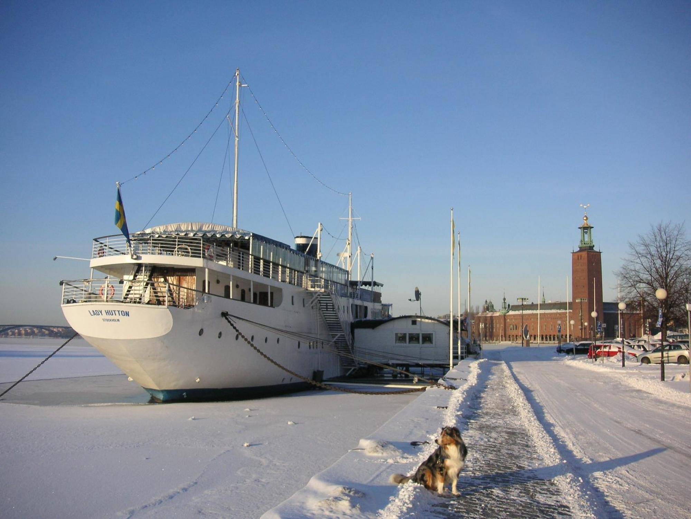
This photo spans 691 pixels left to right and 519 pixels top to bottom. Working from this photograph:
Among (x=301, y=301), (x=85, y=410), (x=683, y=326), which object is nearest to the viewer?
(x=85, y=410)

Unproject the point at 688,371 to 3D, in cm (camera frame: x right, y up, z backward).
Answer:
(1435, -466, -2356)

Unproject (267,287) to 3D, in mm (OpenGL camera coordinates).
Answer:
(-3524, -1237, -25375)

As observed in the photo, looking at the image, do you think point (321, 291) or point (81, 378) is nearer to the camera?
point (321, 291)

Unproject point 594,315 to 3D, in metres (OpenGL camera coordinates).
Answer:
(18.35, -4.14, -41.53)

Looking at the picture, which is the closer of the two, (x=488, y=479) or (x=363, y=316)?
(x=488, y=479)

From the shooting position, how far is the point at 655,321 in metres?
42.1

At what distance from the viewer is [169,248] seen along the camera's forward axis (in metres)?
21.5

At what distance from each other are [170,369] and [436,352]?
67.0ft

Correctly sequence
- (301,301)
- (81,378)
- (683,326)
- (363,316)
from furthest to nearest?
(683,326), (363,316), (81,378), (301,301)

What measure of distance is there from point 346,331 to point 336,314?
4.27m

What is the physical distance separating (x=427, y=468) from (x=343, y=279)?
1214 inches

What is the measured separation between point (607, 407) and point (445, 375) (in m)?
7.97

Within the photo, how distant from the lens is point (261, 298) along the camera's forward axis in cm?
2562

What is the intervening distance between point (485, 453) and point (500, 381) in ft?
46.9

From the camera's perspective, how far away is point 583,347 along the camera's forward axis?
60375 mm

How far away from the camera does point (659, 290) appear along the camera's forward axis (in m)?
21.2

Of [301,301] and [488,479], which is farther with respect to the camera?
[301,301]

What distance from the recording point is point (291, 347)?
2573cm

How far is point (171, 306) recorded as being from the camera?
719 inches

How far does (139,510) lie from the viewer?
8023 millimetres

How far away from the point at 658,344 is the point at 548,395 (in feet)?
106

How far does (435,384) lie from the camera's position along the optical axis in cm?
2153
